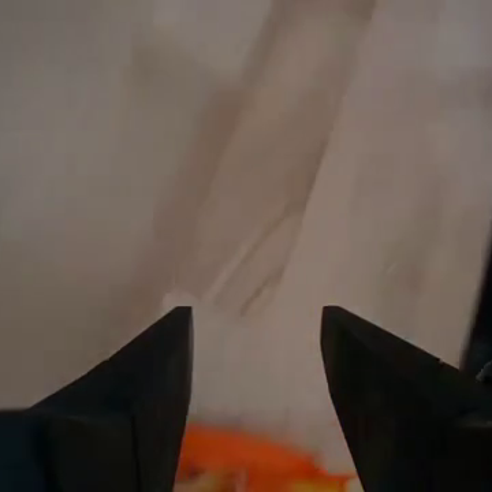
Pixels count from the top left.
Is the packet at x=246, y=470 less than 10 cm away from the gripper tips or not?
Yes.
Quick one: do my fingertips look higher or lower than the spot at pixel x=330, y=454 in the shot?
Higher.
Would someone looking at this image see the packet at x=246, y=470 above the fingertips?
No.
